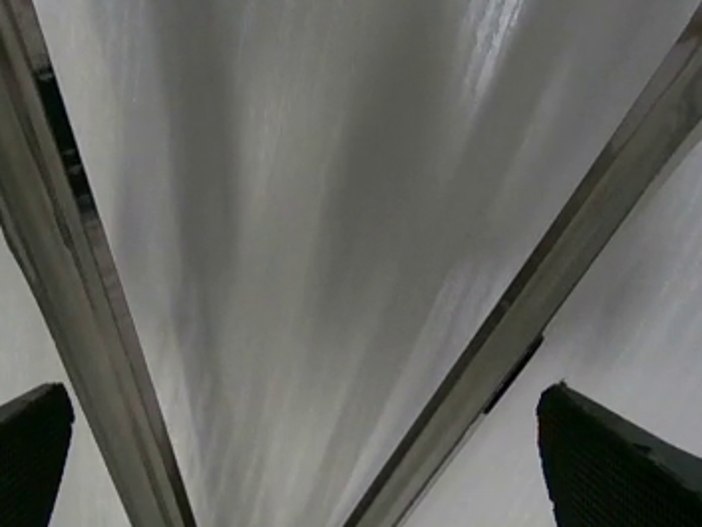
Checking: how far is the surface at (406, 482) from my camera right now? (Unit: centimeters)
About 18 cm.
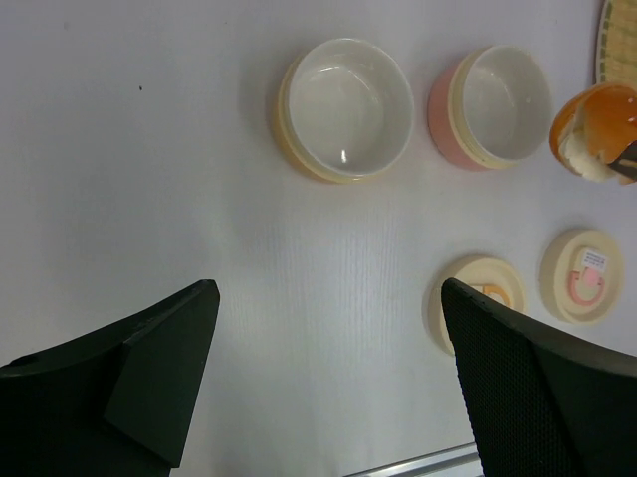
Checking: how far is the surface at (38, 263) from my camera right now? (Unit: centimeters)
About 29 cm.
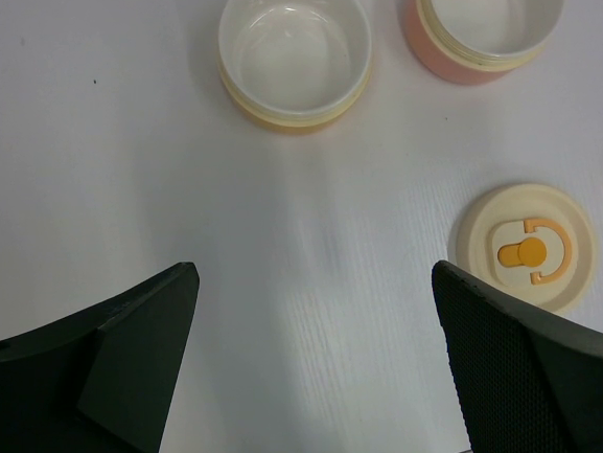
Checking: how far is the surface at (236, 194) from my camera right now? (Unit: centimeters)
About 33 cm.
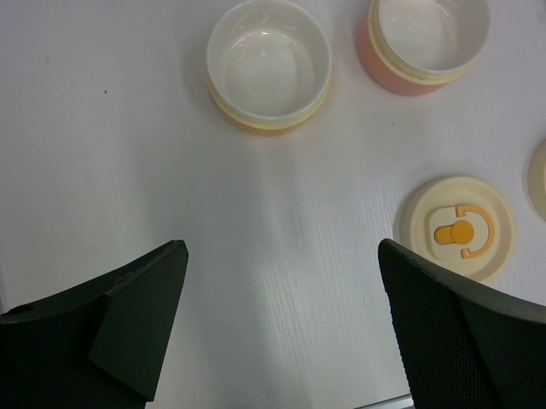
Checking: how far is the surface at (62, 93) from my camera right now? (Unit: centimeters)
About 32 cm.
